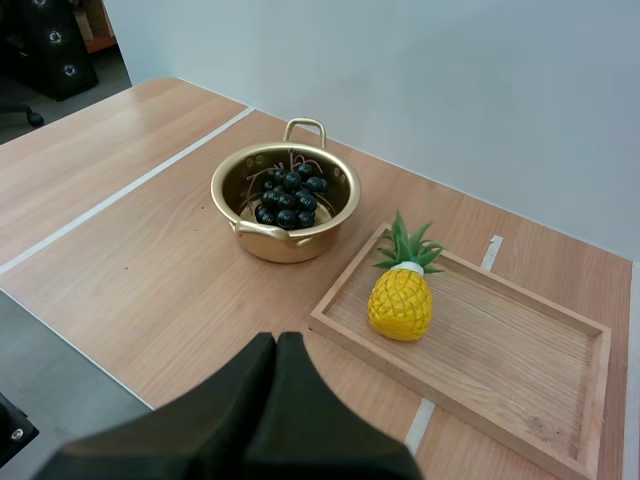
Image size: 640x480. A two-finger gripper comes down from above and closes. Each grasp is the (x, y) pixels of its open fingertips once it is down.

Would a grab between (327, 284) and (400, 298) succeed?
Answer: No

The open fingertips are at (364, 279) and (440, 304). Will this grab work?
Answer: Yes

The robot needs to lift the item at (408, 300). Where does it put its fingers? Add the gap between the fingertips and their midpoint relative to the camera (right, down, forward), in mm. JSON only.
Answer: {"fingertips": [[368, 272], [434, 288]], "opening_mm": 67, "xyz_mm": [78, 38, 395]}

